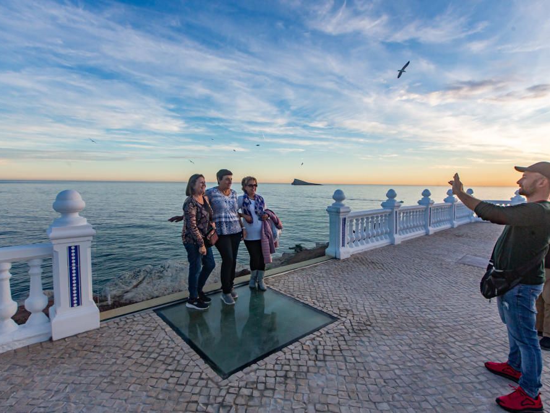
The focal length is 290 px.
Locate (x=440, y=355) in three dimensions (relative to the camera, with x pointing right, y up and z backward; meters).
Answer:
(1.66, -1.51, -2.96)

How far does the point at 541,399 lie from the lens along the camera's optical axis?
2.35 m

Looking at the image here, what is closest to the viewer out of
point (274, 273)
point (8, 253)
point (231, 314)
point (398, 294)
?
point (8, 253)

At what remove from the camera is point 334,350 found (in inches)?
120

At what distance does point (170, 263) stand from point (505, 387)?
8.90 metres

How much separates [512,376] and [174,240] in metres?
20.6

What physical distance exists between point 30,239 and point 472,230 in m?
25.2

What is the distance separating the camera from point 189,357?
2921mm

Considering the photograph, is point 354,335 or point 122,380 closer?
point 122,380

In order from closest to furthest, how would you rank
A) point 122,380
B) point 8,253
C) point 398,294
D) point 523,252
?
point 523,252 < point 122,380 < point 8,253 < point 398,294

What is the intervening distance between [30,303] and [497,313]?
574 centimetres

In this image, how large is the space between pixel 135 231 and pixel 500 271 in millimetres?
24910

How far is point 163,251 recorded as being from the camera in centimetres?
1752

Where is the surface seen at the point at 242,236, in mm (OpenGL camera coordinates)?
(-487, -448, -4389)

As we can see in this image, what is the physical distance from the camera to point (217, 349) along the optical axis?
3066mm

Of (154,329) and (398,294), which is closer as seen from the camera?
(154,329)

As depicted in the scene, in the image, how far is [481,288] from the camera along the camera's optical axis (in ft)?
7.93

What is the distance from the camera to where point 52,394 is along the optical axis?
241cm

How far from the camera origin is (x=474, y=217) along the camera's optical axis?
45.1 feet

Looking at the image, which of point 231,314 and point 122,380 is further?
point 231,314

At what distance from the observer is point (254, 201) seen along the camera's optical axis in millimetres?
4490

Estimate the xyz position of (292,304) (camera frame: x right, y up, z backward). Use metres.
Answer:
(0.25, -1.41, -4.23)

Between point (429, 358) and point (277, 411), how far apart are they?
165 centimetres
